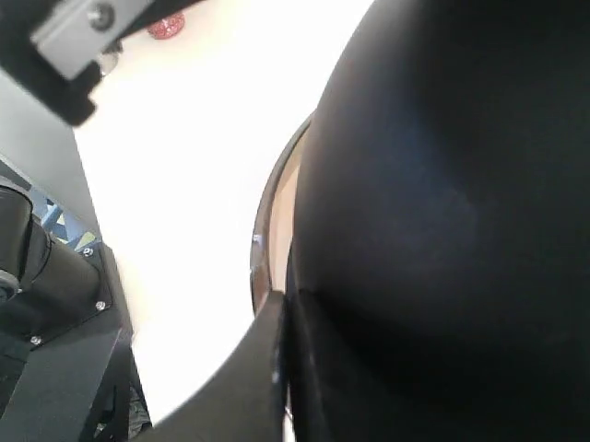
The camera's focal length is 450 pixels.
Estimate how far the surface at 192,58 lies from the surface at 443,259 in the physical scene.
67.2 cm
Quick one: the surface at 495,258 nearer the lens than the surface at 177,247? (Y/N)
Y
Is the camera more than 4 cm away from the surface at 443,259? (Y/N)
Y
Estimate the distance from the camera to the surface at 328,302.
10.5 cm
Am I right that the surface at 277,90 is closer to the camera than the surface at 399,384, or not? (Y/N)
N
